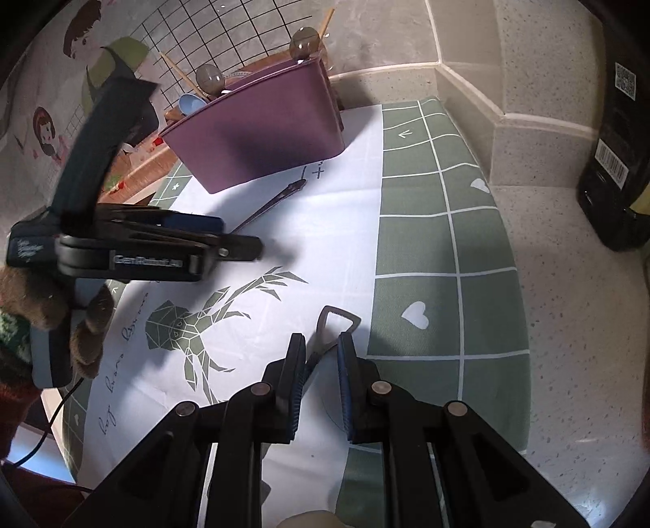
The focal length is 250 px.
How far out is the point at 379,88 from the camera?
26.1cm

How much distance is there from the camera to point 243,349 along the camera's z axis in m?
0.148

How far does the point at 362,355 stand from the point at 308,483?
0.075 metres

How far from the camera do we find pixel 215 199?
26.9cm

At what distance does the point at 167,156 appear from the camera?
1.289ft

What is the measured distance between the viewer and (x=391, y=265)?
0.146 meters

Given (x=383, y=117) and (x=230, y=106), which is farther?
(x=383, y=117)

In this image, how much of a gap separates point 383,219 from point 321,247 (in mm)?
48

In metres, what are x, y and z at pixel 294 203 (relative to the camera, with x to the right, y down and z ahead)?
(-0.026, -0.062, 0.209)

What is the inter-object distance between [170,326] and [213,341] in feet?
0.194

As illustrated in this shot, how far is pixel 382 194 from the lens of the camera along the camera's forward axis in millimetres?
181

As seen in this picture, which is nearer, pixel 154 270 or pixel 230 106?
pixel 154 270

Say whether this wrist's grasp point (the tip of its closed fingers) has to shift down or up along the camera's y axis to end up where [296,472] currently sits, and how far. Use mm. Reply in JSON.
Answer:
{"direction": "down", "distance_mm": 63}

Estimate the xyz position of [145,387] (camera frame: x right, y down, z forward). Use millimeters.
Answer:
(-151, 94, 155)

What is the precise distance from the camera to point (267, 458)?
10.5 centimetres

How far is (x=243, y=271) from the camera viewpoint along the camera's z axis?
0.607 ft

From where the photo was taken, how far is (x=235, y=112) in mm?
187

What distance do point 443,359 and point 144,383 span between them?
224 mm

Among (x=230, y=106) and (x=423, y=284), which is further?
(x=230, y=106)

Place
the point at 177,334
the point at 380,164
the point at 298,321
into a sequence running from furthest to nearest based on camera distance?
1. the point at 380,164
2. the point at 177,334
3. the point at 298,321

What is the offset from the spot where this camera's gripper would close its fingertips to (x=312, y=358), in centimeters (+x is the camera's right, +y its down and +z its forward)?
(-0.8, 0.9, 0.2)

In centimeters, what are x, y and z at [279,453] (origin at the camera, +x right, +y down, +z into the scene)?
(-2.4, 9.3, 10.6)

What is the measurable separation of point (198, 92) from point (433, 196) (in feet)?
0.949

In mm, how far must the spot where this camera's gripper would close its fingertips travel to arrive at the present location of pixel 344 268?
51

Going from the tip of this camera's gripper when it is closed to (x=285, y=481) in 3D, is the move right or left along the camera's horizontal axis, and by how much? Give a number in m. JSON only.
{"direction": "left", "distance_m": 0.021}

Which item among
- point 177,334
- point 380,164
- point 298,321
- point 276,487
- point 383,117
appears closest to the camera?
point 276,487
